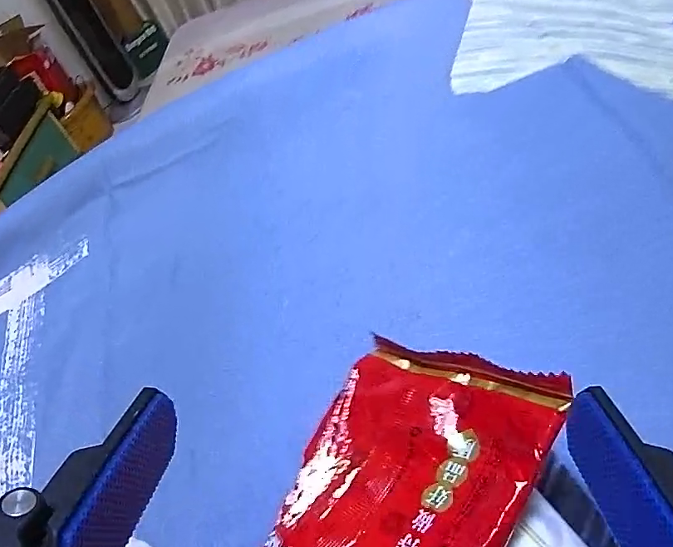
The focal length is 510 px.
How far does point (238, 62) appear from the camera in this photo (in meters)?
1.668

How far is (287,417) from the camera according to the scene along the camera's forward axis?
0.178 metres

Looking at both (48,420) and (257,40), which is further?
(257,40)

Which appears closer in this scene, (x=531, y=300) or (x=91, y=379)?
(x=531, y=300)

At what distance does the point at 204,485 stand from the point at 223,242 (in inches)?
4.52

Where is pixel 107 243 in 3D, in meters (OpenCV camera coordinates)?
(-0.132, -0.017, 0.273)

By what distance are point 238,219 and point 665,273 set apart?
0.190 metres

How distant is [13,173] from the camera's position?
1.549 metres

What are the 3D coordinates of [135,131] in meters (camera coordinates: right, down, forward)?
(-0.130, -0.089, 0.300)

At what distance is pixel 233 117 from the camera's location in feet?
0.933

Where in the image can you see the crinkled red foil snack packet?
[410,535]

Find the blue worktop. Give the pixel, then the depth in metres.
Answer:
(452, 178), 0.216 metres

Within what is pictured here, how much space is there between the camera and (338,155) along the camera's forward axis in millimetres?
246

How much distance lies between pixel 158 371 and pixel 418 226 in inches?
5.00

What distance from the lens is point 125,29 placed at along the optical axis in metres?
2.254

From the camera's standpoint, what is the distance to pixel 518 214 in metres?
0.194

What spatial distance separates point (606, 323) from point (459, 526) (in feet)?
0.291

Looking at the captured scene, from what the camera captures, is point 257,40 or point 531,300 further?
point 257,40

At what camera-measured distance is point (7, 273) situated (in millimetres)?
303
